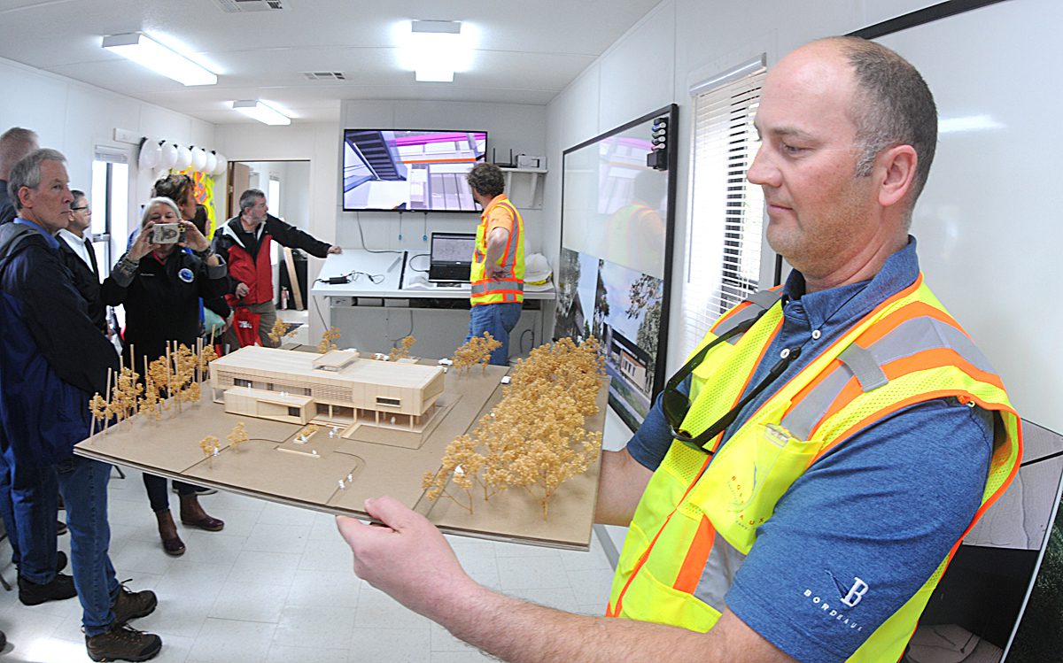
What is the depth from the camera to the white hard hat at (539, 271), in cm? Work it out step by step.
Edges: (537, 253), (537, 286)
True size across the view: about 29.3 cm
Size in pixels = 286 - 253 = 33 px
Focal length: about 750 px
Depth = focal length * true size / size in pixels = 750 * 29.3 / 33 = 665.9 cm
